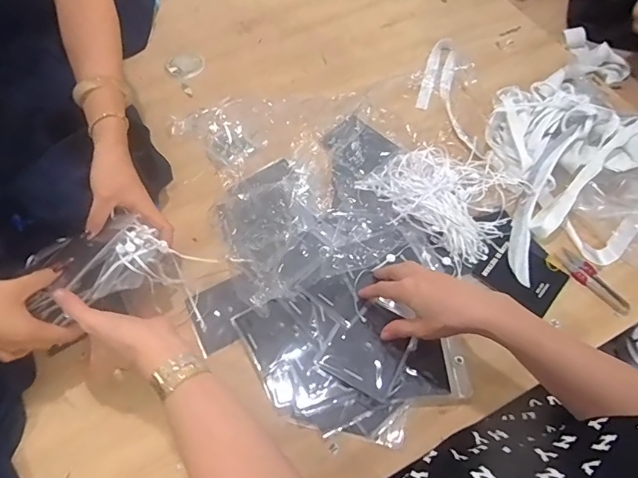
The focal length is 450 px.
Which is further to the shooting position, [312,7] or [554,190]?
[312,7]

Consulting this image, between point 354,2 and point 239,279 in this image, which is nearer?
point 239,279

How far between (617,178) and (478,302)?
0.320 m

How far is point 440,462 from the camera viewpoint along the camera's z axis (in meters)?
0.430

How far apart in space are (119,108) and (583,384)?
59.0cm

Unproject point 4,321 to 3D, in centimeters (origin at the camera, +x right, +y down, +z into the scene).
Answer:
(-30.9, 8.1, 44.3)

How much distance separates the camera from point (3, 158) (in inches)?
22.85

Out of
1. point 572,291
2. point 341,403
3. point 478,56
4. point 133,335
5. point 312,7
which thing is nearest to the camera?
point 133,335

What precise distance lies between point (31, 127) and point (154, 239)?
22.3 cm

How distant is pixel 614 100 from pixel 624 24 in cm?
20.6

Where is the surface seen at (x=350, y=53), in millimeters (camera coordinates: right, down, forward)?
(54, -320, 777)

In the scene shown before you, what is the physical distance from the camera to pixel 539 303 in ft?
1.824

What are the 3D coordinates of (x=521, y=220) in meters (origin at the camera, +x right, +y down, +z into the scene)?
(0.271, -0.024, 0.605)

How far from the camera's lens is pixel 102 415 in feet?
1.673

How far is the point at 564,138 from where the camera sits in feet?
2.033

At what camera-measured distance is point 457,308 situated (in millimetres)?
434

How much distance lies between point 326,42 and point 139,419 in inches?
25.48

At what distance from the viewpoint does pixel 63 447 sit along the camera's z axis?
1.612 feet

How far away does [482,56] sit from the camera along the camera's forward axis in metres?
0.737

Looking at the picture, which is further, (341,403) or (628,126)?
(628,126)

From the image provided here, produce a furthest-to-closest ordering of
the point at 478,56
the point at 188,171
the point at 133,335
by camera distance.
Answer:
the point at 478,56 → the point at 188,171 → the point at 133,335

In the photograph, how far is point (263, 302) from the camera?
0.558 meters

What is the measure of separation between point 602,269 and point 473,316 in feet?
0.853
